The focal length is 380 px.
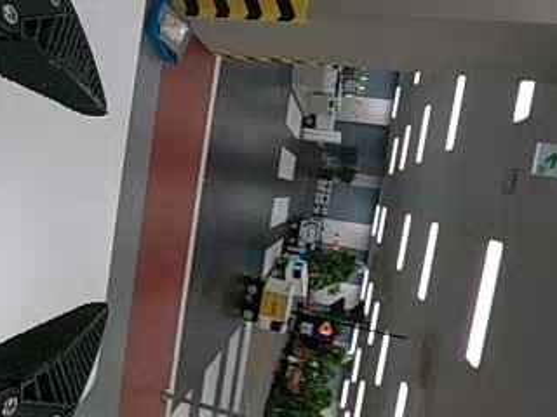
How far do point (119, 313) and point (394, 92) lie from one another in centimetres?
1261.3

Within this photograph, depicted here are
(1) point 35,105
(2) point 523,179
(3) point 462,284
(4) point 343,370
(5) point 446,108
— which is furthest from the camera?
(4) point 343,370

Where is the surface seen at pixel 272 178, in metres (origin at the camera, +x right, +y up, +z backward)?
(-0.110, 0.498, -6.193)

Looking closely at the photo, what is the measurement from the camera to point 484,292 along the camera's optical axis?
12.510 ft

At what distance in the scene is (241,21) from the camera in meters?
2.220

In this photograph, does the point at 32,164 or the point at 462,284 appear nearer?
the point at 32,164

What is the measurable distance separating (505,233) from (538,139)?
887mm

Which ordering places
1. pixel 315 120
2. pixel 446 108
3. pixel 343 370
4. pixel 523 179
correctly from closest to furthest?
pixel 523 179
pixel 446 108
pixel 315 120
pixel 343 370

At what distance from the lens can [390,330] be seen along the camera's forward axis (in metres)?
8.297

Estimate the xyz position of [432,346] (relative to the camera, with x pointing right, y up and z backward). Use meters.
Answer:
(2.078, -1.877, -5.234)

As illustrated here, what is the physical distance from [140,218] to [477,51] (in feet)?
7.174

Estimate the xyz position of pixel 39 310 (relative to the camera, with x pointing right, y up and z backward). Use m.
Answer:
(-0.296, -0.126, -0.447)

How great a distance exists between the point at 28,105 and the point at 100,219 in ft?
0.644

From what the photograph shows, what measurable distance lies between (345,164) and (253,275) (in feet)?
29.949

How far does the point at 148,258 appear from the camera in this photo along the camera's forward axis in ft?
7.870

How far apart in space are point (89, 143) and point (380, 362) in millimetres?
9016

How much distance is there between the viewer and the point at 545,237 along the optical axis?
2967mm

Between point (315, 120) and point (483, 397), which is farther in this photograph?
point (315, 120)

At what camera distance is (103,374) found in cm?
206.7

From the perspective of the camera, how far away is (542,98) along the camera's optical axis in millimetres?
3394

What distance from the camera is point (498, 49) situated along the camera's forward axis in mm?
2164

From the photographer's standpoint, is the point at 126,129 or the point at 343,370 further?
the point at 343,370

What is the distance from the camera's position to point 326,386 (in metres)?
10.914
